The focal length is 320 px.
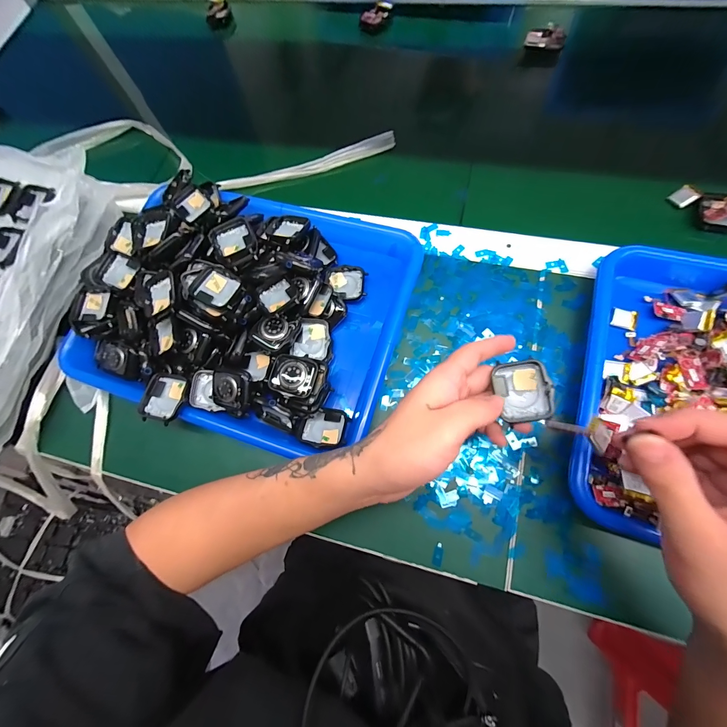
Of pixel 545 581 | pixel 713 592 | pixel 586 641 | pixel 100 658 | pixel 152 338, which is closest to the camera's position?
pixel 713 592

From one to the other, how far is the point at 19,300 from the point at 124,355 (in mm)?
106

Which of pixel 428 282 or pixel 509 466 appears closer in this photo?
pixel 509 466

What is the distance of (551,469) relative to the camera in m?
0.283

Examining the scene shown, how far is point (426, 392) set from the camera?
0.210m

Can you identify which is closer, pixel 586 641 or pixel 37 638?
pixel 37 638

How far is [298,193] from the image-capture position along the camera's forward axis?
41.6 centimetres

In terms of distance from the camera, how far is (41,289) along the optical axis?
33.2 cm

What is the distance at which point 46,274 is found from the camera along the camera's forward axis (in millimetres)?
335

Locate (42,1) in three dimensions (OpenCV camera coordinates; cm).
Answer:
(-58.2, -65.8, 58.3)

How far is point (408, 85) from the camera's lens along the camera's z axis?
80.4cm

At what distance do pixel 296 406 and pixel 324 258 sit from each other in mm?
170

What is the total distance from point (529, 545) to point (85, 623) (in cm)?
32.6

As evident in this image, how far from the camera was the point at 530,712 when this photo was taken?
0.330 metres

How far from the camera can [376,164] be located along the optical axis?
414 mm

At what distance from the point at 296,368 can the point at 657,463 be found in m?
0.252

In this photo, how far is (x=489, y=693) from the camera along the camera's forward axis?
1.027ft

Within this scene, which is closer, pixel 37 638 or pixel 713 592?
pixel 713 592

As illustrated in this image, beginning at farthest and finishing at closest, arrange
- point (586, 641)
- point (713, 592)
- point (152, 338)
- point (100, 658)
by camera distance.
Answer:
point (586, 641)
point (152, 338)
point (100, 658)
point (713, 592)

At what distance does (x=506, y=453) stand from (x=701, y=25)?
646 mm

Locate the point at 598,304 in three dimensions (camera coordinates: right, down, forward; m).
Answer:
(0.212, -0.053, 0.289)

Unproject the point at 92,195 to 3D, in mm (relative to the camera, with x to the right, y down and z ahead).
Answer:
(-298, -185, 354)

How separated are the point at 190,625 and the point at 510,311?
39.9 centimetres
